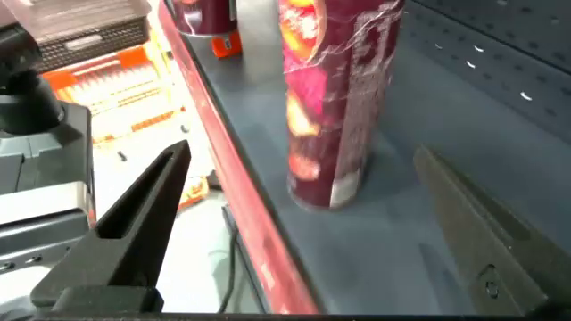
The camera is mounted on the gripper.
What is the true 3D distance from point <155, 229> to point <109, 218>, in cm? Taking depth into account, point <155, 229> and point <109, 218> are 1.4 cm apart.
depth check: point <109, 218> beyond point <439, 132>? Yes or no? No.
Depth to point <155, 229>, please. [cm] From the lens, point <155, 229> is about 9.1 cm away.
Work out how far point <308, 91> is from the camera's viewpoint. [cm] Along the camera's viewing axis, point <308, 91> is 17.5 cm out.
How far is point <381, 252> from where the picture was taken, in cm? The camera depth at point <381, 252> is 24.4 cm.
